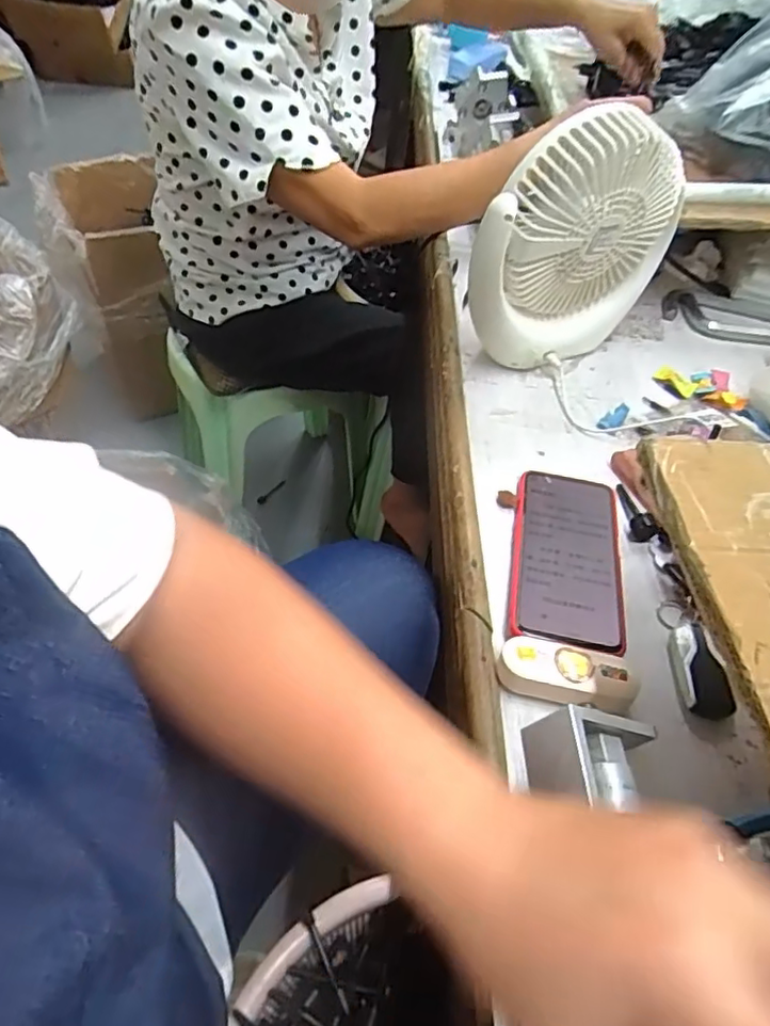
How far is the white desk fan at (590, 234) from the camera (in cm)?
56.5
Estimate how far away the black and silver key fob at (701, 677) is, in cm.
41.8
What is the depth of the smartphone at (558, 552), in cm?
46.6
